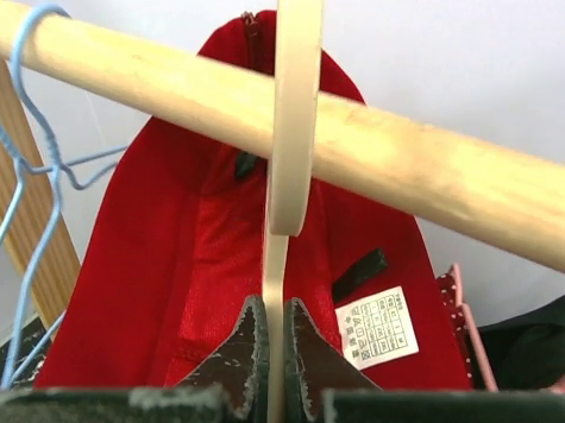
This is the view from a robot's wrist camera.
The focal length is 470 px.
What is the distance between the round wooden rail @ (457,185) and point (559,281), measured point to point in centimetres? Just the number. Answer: 35.2
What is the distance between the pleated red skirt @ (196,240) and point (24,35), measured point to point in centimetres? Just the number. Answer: 11.6
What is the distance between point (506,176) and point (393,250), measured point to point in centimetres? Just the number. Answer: 7.7
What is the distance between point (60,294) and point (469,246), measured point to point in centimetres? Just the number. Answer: 37.5
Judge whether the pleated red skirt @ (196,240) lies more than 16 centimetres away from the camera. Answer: Yep.
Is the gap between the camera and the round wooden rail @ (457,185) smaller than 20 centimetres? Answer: Yep.
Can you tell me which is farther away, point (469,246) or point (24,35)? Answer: point (469,246)
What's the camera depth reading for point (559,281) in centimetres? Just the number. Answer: 41.1
